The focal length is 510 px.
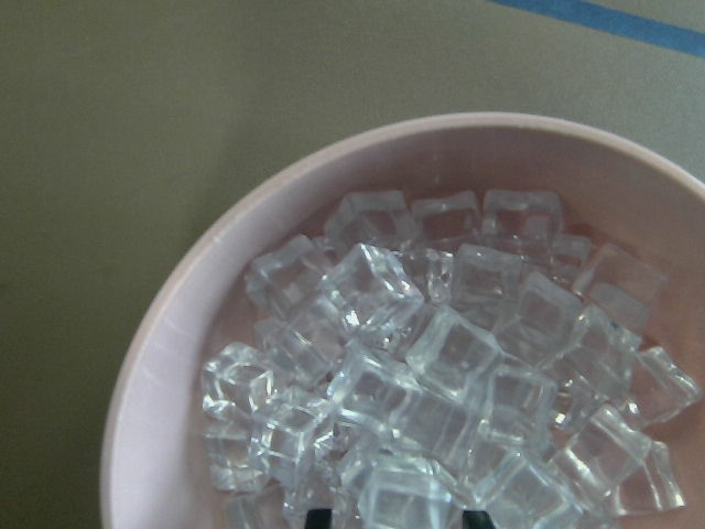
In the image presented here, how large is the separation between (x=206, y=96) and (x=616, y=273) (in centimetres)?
17.6

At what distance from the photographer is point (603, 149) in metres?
0.133

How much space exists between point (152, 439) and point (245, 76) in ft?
0.487

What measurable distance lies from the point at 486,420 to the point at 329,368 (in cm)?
5.7

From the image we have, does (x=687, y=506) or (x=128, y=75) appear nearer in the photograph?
(x=687, y=506)

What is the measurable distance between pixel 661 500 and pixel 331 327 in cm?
13.9

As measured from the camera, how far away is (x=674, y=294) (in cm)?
17.2

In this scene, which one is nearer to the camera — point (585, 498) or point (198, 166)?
point (585, 498)

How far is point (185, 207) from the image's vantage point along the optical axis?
0.727ft

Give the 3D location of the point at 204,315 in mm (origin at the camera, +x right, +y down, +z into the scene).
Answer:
(-48, 17, 162)

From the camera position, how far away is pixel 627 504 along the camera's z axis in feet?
0.619

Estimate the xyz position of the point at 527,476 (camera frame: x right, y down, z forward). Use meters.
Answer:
(0.059, 0.073, 0.173)

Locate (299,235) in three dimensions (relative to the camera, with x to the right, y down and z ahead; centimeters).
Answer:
(-1.9, -1.0, 18.1)

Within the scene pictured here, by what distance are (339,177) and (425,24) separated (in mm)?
113

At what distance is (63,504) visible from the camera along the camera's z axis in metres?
0.229

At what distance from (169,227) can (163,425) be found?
9.4 cm

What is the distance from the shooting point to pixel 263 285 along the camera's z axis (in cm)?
17.5

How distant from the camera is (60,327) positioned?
0.223 meters

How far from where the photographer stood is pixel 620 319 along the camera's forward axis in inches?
7.04

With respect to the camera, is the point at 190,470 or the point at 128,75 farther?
the point at 128,75

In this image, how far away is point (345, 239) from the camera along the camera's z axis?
0.583 feet
